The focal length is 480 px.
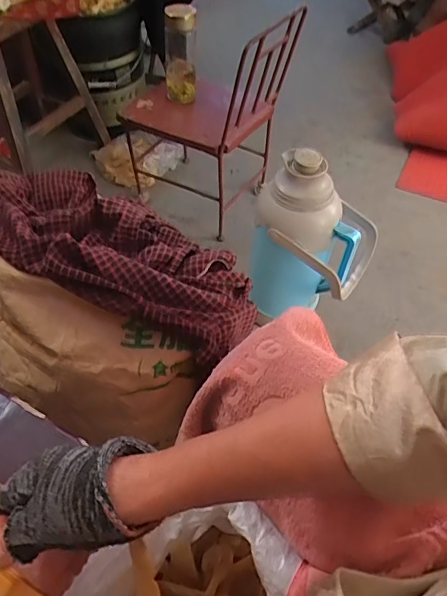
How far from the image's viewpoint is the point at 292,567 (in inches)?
16.10

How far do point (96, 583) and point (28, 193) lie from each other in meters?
0.604

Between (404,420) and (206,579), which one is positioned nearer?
(404,420)

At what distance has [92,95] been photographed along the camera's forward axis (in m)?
1.376

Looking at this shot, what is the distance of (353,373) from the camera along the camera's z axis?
1.059 ft

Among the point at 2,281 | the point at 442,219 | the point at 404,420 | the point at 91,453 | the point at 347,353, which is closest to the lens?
the point at 404,420

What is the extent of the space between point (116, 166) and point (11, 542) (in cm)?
120.7

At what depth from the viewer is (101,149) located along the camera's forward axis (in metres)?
1.386

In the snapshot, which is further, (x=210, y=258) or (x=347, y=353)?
(x=347, y=353)

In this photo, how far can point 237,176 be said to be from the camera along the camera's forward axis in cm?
138.5

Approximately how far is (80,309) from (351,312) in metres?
0.687

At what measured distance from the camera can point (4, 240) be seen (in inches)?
23.82

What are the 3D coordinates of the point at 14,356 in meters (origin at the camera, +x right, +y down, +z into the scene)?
(-0.287, 0.080, 0.655)

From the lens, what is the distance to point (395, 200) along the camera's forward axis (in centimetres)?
132.8

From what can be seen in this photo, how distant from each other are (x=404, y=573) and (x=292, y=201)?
580 mm

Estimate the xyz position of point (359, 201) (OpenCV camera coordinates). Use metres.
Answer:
(0.377, -0.266, 1.314)

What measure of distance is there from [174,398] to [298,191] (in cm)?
39.1

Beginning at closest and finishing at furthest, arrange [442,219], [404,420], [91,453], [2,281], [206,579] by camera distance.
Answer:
[404,420] → [91,453] → [206,579] → [2,281] → [442,219]

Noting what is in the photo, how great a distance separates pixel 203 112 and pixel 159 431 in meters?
0.768

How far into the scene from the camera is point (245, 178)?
1.371m

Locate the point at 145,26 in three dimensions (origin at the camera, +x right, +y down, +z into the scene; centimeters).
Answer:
(-22.6, -78.7, 137.0)

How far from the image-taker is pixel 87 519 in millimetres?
295

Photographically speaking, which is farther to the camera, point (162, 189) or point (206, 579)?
point (162, 189)
